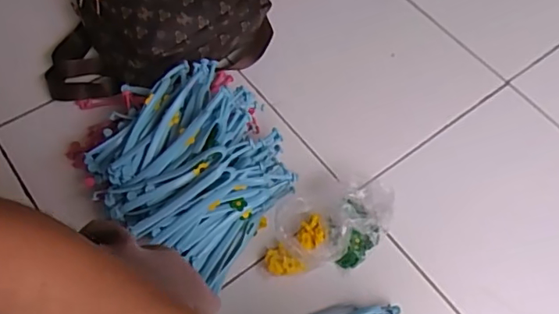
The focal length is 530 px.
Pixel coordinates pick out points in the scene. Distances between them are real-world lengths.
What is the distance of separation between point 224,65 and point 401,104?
0.309 m

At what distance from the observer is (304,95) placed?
0.898m

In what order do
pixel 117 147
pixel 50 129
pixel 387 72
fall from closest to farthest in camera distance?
pixel 117 147, pixel 50 129, pixel 387 72

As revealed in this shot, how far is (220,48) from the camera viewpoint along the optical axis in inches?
30.99

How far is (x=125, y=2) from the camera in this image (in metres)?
0.734

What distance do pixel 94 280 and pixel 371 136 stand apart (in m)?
0.663

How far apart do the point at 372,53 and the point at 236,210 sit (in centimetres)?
43.5

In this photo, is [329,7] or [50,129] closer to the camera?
[50,129]

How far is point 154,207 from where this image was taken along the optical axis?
0.654m

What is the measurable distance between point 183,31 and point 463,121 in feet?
1.611

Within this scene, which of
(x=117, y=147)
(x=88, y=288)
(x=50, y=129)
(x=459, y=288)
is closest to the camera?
(x=88, y=288)

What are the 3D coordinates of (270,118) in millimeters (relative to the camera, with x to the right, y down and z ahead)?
(-17, -63, 843)

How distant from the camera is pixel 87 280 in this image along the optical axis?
27.1 centimetres

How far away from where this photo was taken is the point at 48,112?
76.2 cm

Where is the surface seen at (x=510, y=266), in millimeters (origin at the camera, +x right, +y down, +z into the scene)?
(352, 167, 875)

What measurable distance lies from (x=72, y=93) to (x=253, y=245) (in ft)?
1.171

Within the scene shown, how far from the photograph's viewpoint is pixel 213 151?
25.96 inches

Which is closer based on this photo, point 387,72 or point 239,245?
point 239,245

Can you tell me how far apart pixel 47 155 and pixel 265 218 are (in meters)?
0.340

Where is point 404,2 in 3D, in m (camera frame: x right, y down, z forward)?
(0.235, -0.297, 1.030)

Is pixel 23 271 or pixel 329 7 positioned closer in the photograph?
pixel 23 271

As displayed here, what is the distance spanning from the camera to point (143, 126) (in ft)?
2.261

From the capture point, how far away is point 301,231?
2.445ft
